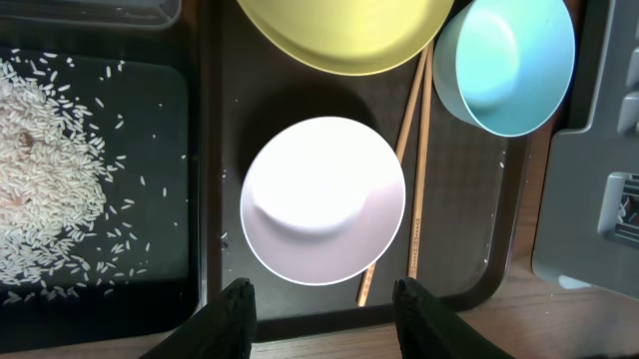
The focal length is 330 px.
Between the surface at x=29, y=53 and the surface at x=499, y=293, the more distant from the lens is the surface at x=499, y=293.
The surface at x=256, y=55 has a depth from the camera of 9 in.
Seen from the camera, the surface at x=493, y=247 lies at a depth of 13 in.
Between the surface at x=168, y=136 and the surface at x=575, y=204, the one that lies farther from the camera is the surface at x=575, y=204.
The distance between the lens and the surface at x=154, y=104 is 9 in.
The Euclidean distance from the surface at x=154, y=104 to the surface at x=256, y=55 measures 3 in.
